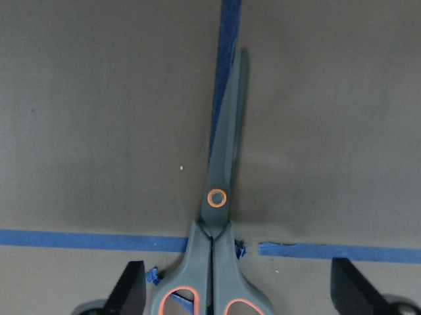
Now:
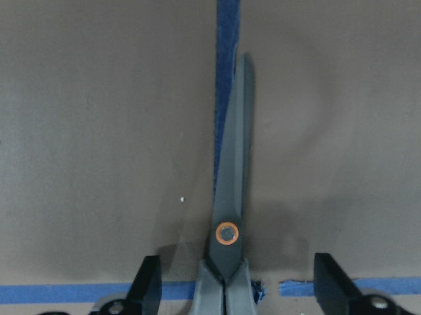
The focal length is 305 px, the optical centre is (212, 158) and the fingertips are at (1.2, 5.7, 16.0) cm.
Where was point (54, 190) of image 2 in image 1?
[75, 153]
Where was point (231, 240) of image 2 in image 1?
[220, 204]
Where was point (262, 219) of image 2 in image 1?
[247, 190]
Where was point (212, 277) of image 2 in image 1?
[202, 234]
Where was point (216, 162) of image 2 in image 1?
[212, 138]
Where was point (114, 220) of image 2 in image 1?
[124, 181]
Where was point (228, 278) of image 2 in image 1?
[216, 236]
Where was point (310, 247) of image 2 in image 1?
[287, 216]
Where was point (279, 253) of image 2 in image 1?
[260, 218]
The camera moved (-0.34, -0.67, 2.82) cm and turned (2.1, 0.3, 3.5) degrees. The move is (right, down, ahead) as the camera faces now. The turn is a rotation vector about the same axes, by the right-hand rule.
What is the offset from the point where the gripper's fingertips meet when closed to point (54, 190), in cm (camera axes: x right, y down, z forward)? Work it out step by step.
Match in image 1: (75, 153)
Lens distortion: small
With the camera's turn undone = (75, 153) rotated by (-2.1, -0.3, -3.5) degrees = (73, 173)
Shift in x = 73 - 54 = 19 px
Pixels from centre = 73 - 212 = -139 px
Depth = (focal length · move right - pixels from centre · move ahead) / shift = (305 · (-0.34) - (-139) · 2.82) / 19 = (-103.7 - (-391.98)) / 19 = 288.28 / 19 = 15.2 cm
Right of the camera = (x - centre x) · depth / focal length = (54 - 212) · 15.2 / 305 = -7.9 cm
Down from the camera = (y - centre y) · depth / focal length = (190 - 158) · 15.2 / 305 = 1.6 cm
From the fingertips = (right, down, depth) - fingertips = (-7.9, 1.6, 15.2) - (1.2, 5.7, 16.0) = (-9.1, -4.1, -0.8) cm
Is that point where the fingertips would close? no
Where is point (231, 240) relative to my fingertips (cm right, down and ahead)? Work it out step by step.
Match in image 1: (220, 204)
Lens distortion: small
With the camera's turn undone = (220, 204) rotated by (-2.1, -0.3, -3.5) degrees = (222, 215)
Shift in y = 215 - 240 = -25 px
Pixels from centre = 215 - 158 = 57 px
Depth = (focal length · move down - pixels from centre · move ahead) / shift = (305 · (-0.67) - 57 · 2.82) / (-25) = (-204.35 - 160.74) / (-25) = -365.09 / (-25) = 14.6 cm
Right of the camera = (x - centre x) · depth / focal length = (231 - 212) · 14.6 / 305 = 0.9 cm
Down from the camera = (y - centre y) · depth / focal length = (240 - 158) · 14.6 / 305 = 3.9 cm
From the fingertips = (right, down, depth) - fingertips = (0.9, 3.9, 14.6) - (1.2, 5.7, 16.0) = (-0.3, -1.8, -1.4) cm
Is that point where the fingertips would close? no
